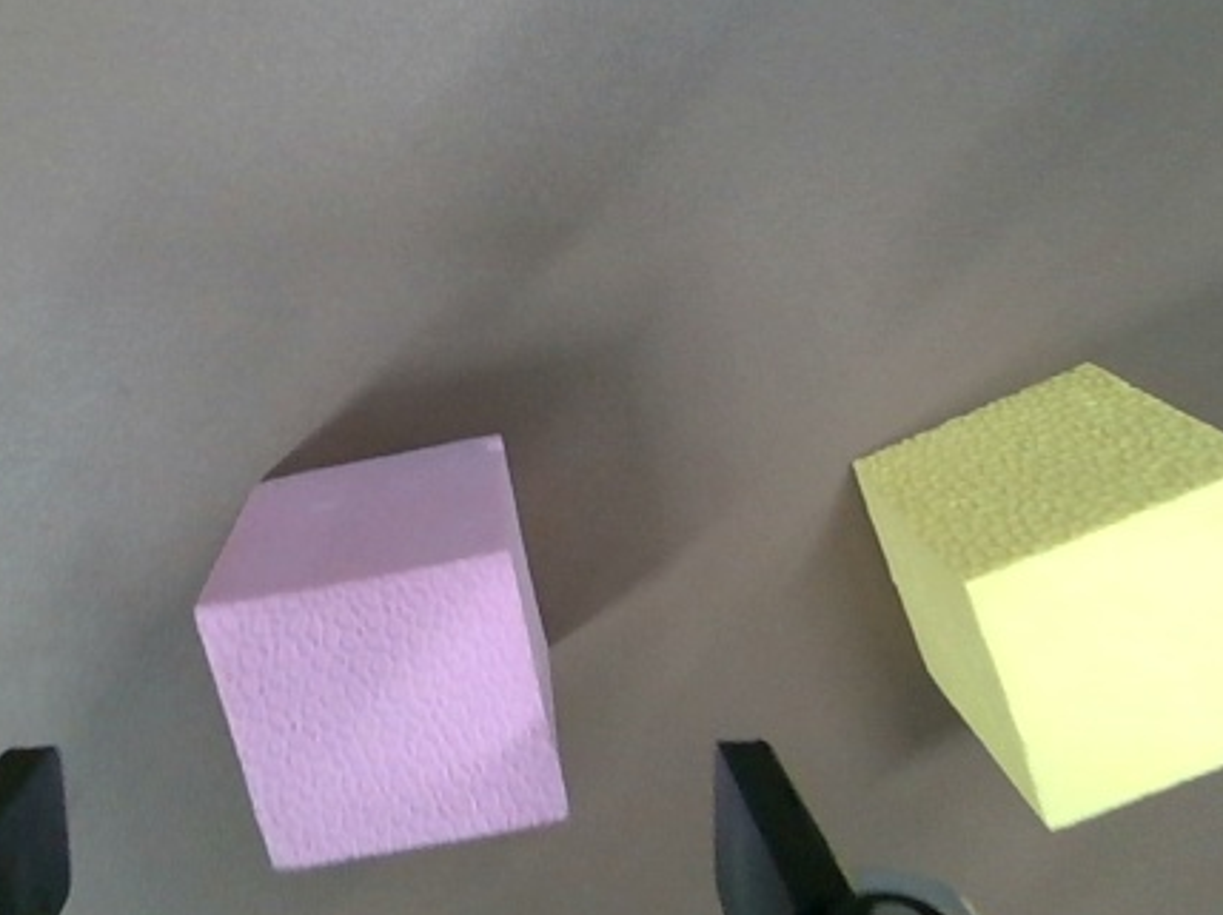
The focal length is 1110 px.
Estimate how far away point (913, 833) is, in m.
0.292
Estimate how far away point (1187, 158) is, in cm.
24.4
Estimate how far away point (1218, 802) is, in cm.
29.2
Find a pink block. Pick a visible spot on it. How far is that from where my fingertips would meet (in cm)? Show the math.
Where the fingertips would meet: at (393, 759), depth ≈ 16.4 cm
Pink block: at (383, 654), depth ≈ 20.1 cm
Ahead = object depth - fingertip depth = 20.1 - 16.4 = 3.7 cm
Right of the fingertips ≈ -0.4 cm
Down from the fingertips ≈ -0.6 cm
Straight-line distance = √(ahead² + right² + down²) = √(3.7² + (-0.4)² + (-0.6)²) = 3.8 cm
